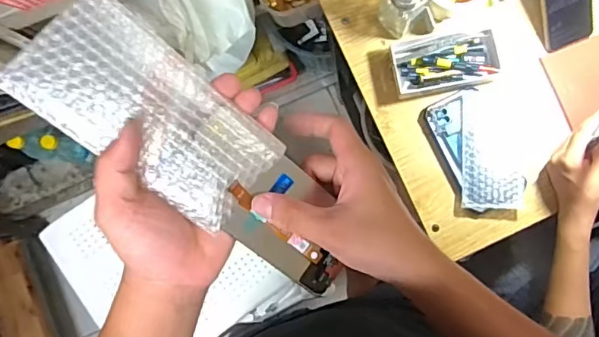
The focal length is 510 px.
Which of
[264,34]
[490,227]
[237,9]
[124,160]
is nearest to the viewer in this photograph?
[124,160]

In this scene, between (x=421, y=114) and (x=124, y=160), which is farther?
(x=421, y=114)

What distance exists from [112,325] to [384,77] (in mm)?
523

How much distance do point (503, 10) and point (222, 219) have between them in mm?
555

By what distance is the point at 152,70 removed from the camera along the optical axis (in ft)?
1.203

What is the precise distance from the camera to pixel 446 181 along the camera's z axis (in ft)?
2.406

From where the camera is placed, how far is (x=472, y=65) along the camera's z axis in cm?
70.7

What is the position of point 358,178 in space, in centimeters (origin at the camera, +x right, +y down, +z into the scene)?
(4.5, 0.7, 37.9)

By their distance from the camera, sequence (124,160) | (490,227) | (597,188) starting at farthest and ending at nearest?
(490,227)
(597,188)
(124,160)

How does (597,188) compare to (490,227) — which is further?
(490,227)

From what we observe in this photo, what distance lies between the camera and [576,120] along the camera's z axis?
70.2 centimetres

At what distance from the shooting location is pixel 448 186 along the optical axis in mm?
733

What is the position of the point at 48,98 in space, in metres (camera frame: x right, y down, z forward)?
(-0.158, -0.046, 0.354)

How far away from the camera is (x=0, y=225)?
1.387 m

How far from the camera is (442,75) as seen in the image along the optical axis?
0.726 meters

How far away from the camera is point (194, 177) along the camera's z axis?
14.59 inches

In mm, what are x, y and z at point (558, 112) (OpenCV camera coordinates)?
(387, -83, 717)

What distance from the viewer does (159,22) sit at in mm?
858

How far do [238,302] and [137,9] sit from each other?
0.576m

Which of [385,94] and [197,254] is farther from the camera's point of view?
[385,94]

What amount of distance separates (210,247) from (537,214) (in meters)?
0.529

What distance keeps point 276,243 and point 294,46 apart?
844mm

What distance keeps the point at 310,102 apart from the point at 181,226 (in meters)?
1.104
